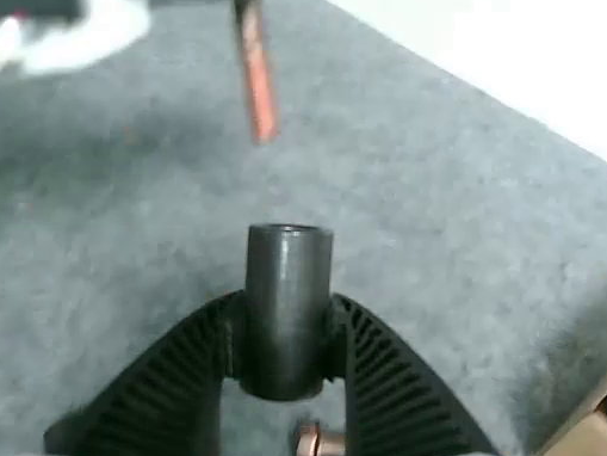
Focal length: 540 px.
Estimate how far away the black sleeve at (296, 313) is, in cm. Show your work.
Real size ≈ 1.9 cm
Endpoints: (246, 309), (330, 316)
Size in the image = sqrt((330 - 246)^2 + (316 - 309)^2) = 84 px
Distance from the camera = focal length * real size / size in the image = 540 * 1.9 / 84 = 12.2 cm
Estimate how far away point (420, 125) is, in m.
0.411
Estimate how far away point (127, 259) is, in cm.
26.7
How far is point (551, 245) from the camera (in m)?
0.341
